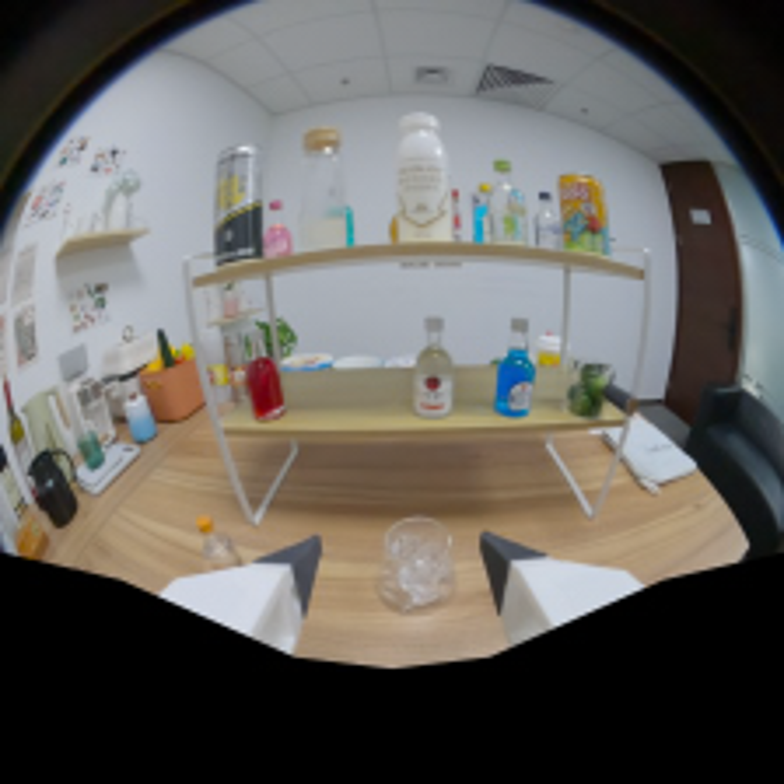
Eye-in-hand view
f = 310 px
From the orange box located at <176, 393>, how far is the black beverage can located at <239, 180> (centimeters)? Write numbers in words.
Sixty-three centimetres.

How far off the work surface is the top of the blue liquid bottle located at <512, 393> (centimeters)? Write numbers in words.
Twenty-five centimetres.

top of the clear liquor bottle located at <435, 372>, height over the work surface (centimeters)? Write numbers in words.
Twenty-five centimetres.

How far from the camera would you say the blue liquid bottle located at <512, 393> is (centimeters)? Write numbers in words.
Twenty-nine centimetres.

